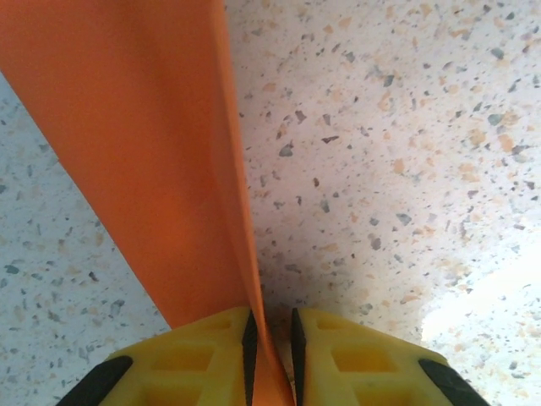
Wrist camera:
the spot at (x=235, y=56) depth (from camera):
9.0 cm.
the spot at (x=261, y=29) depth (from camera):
8.9 cm.
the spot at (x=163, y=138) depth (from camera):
9.3 cm.
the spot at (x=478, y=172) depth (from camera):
8.3 cm.
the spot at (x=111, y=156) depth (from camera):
9.6 cm.
